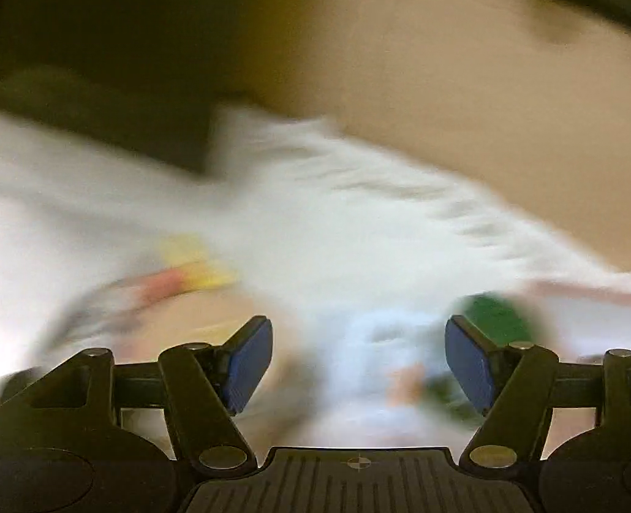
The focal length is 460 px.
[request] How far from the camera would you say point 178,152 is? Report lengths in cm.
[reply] 34.6
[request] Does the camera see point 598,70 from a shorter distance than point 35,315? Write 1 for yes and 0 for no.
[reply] 0
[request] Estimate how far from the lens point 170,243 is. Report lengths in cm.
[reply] 39.1
